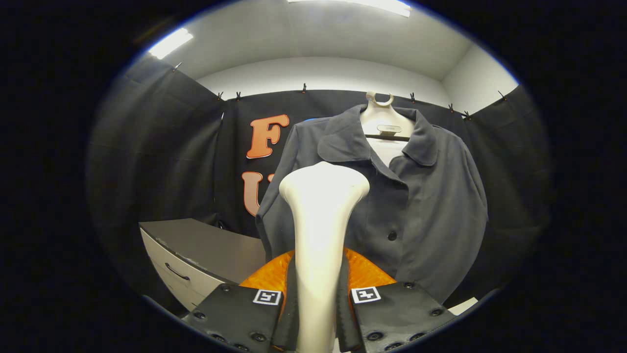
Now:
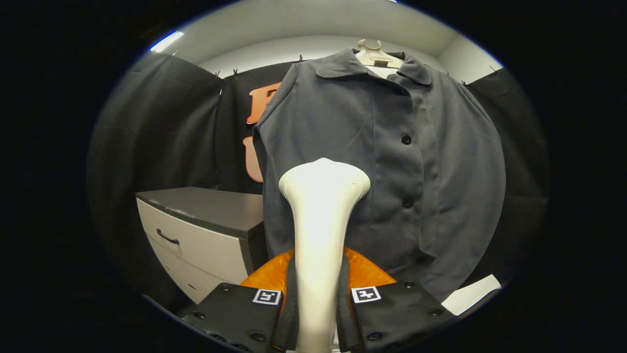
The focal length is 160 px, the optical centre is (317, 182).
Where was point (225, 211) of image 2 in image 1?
[230, 264]
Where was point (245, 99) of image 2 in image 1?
[246, 128]
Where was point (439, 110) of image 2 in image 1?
[434, 198]
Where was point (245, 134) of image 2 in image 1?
[244, 169]
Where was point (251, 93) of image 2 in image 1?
[252, 123]
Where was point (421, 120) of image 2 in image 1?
[412, 214]
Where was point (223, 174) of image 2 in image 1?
[220, 203]
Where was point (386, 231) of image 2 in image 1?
hidden
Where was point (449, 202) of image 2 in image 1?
[419, 279]
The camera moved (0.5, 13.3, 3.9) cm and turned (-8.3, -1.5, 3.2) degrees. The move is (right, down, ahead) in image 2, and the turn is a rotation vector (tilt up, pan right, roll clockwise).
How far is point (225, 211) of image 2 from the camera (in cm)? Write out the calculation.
Same point in image 1: (230, 264)
Lens distortion: too large to triangulate
Depth: about 32.1 cm
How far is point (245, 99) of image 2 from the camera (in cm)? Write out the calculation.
Same point in image 1: (246, 128)
Lens distortion: too large to triangulate
Depth: about 95.0 cm
